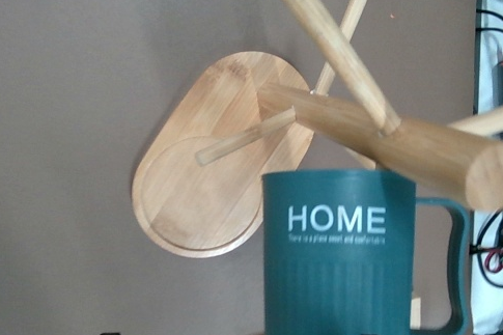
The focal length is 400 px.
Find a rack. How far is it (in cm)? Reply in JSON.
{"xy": [200, 182], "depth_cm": 39.9}
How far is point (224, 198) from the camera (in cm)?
41.1
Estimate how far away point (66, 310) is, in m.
0.42
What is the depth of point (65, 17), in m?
0.33
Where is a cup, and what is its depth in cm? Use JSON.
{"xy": [339, 284], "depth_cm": 18.2}
